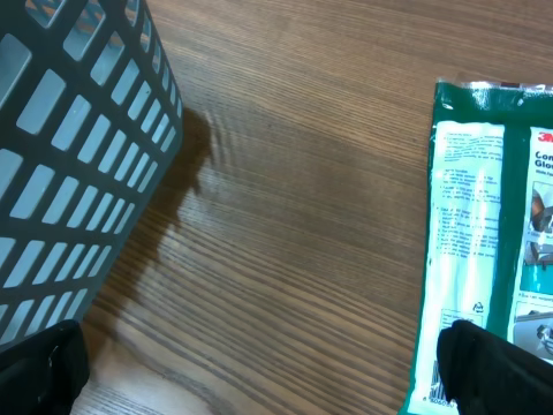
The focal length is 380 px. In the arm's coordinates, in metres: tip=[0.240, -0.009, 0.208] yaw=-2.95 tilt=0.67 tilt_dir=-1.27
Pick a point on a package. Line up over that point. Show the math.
Package: at (519, 144)
Spot straight below the gripper: (287, 305)
Offset right in the picture: about 0.187 m
Offset up in the picture: about 0.130 m
Picture right, in the arm's axes = (cos(yaw), sin(yaw)) = (cos(-2.95), sin(-2.95)) = (-0.982, -0.190)
Picture up, in the arm's axes = (-sin(yaw), cos(yaw)) = (0.190, -0.982)
Move = offset right * picture right + offset up * picture up = 0.187 * (-0.982, -0.190) + 0.130 * (0.190, -0.982) = (-0.159, -0.163) m
New position = tip + move = (0.240, -0.009) + (-0.159, -0.163) = (0.081, -0.172) m
Length of the move = sqrt((-0.159)^2 + (-0.163)^2) = 0.228 m
Already lined up (within 0.02 m)? 0.228 >= 0.02, so no
